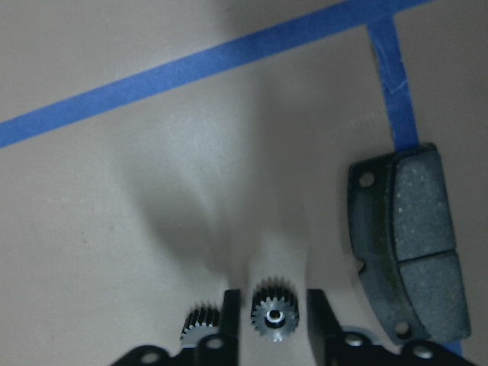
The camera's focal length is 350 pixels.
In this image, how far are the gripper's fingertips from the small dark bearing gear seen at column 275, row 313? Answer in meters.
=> 0.004 meters
